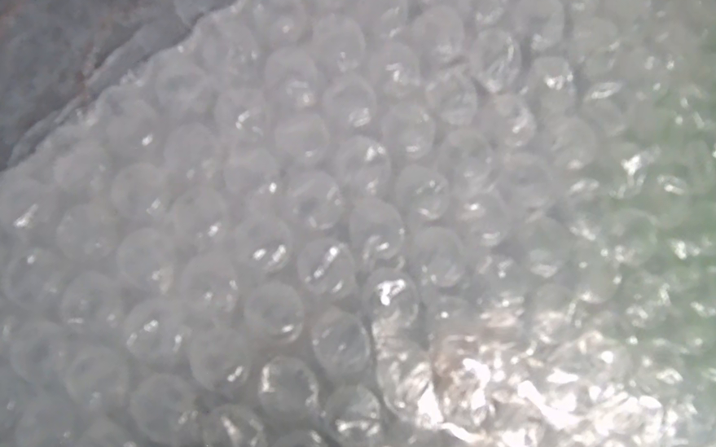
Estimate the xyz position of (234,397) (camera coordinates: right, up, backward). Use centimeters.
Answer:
(-2.1, -2.9, -9.3)

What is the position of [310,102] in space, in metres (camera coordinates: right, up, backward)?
(-0.008, 0.019, -0.099)

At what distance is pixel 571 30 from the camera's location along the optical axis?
10.7cm

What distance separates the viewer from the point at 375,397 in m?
0.096

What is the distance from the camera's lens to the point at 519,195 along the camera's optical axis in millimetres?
103

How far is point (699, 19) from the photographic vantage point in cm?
11.1

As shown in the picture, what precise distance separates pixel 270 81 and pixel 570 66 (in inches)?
2.20

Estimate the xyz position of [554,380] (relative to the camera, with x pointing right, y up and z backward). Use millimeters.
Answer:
(38, -29, -101)

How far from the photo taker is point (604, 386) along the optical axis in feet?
0.335

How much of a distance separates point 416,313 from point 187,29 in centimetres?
6.0

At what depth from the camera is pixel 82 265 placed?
0.092 metres

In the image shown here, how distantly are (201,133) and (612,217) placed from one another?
0.253 ft

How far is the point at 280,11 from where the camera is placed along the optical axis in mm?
100

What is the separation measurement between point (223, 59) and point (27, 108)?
0.032 meters

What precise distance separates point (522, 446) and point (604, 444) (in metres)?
0.017

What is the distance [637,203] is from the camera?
10.6 cm

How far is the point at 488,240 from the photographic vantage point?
10.1 centimetres

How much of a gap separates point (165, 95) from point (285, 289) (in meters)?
0.036
